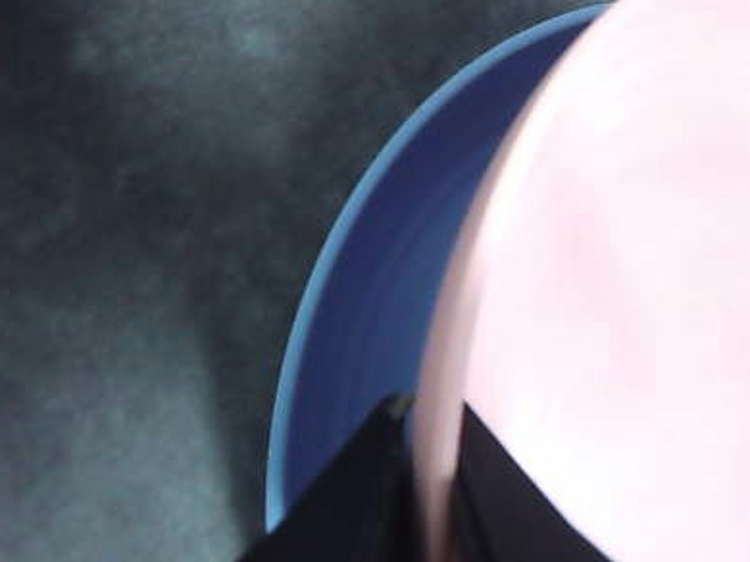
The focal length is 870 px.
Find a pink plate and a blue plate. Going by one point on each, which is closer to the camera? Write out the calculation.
Pink plate: pixel (731, 308), depth ≈ 19.0 cm
Blue plate: pixel (368, 299), depth ≈ 16.5 cm
Depths: 16.5 < 19.0
Closer to the camera: blue plate
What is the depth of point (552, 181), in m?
0.150
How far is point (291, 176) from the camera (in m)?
0.187
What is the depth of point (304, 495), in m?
0.096
